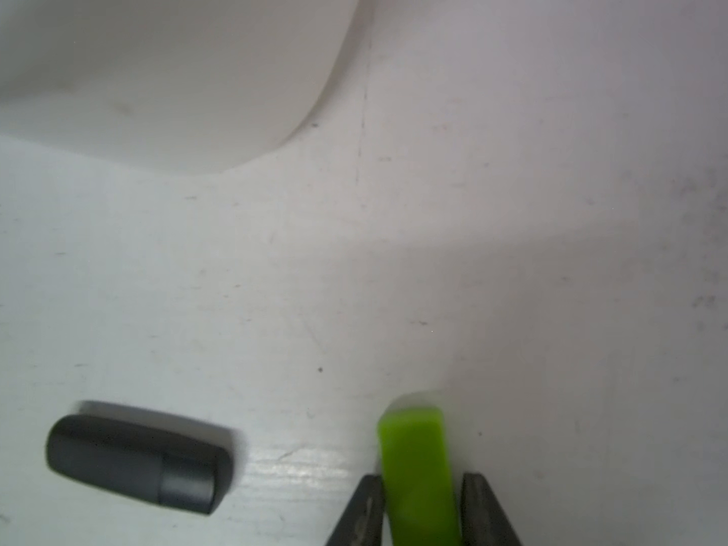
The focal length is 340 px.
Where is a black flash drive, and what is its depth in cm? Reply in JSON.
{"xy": [132, 460], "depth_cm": 9.3}
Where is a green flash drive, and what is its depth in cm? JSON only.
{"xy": [417, 444], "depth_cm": 8.6}
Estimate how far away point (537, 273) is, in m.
0.089
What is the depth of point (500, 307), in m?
0.090
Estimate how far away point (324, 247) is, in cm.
9.1
